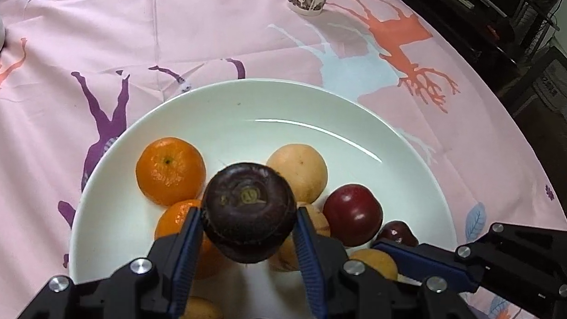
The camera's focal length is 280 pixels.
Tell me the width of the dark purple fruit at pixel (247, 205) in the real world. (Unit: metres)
0.039m
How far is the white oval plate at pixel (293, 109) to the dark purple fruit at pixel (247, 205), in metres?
0.130m
